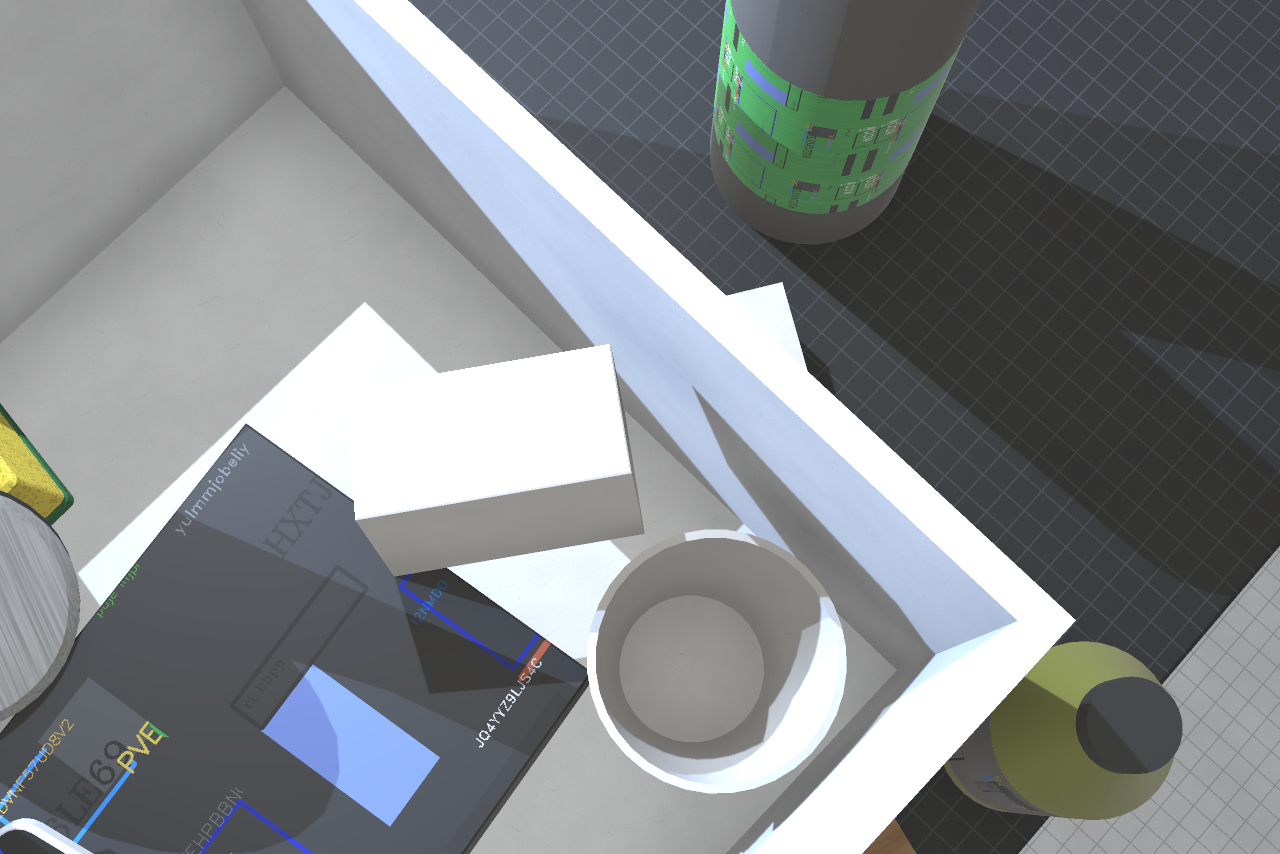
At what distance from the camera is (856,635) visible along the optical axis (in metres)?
0.670

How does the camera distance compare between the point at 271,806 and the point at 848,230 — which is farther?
the point at 848,230

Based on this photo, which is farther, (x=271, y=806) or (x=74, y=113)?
(x=74, y=113)

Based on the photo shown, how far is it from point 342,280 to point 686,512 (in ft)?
0.602

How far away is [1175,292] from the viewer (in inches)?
27.80

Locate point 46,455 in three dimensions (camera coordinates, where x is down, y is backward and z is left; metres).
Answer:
(0.012, -0.686, 0.256)

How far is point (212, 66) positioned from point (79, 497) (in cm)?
19.2

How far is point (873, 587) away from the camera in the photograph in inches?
22.62

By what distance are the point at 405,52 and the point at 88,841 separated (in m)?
0.287

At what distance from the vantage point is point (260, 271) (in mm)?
704

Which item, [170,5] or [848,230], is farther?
[848,230]

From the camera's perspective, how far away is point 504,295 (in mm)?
702

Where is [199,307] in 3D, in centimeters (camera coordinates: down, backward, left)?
(-5.3, -70.1, 19.4)

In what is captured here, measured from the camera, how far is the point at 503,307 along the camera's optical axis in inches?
27.60

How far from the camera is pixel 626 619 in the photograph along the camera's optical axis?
60.8 centimetres

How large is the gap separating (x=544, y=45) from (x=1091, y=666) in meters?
0.377

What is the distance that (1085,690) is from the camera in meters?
0.521
